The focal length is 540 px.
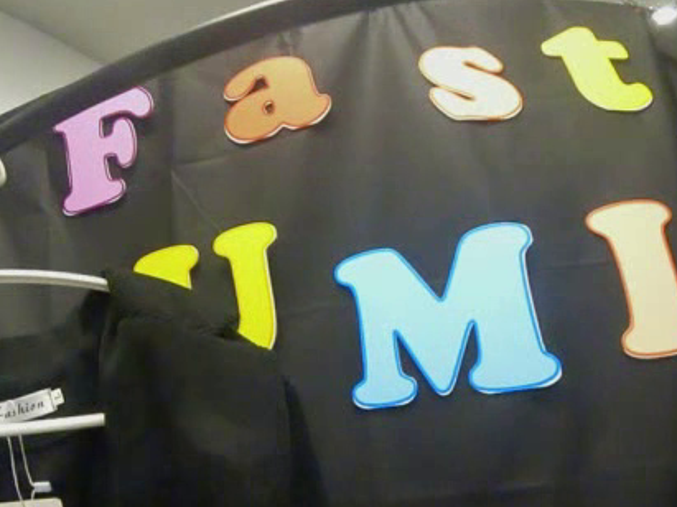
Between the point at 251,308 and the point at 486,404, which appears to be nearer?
the point at 486,404

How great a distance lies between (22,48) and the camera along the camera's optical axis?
2.27m

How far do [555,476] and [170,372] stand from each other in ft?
2.43

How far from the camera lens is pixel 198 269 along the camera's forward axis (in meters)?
0.99

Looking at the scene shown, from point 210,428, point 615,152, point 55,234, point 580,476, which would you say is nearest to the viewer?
point 210,428

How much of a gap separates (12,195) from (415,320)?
1.02m

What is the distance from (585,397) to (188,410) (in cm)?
73.9

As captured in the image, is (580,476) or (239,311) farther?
(239,311)

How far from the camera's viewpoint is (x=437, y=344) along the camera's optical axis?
2.801 feet

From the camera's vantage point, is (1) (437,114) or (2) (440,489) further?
(1) (437,114)

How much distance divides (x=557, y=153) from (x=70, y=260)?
40.88 inches

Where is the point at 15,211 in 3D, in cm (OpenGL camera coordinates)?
(-77.5, 16.8, -113.2)

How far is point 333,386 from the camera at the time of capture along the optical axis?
86.2cm

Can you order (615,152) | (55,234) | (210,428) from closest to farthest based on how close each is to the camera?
(210,428)
(615,152)
(55,234)

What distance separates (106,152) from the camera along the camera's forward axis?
1131mm

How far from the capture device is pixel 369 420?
2.721 ft

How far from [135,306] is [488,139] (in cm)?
87.0

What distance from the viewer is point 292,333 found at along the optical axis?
911 millimetres

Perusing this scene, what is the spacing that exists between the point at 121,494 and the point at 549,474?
0.73m

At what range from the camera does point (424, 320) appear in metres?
0.87

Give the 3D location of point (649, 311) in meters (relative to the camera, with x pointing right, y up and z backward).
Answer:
(0.541, -0.066, -0.792)

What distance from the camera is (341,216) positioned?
38.33 inches

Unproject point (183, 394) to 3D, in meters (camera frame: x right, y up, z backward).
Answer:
(-0.076, -0.078, -0.241)
